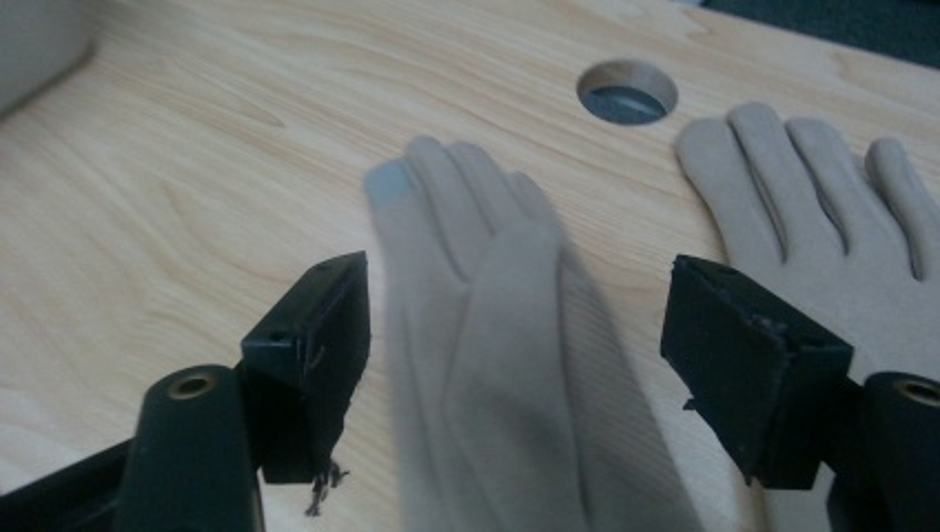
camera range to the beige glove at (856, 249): 0.166 m.
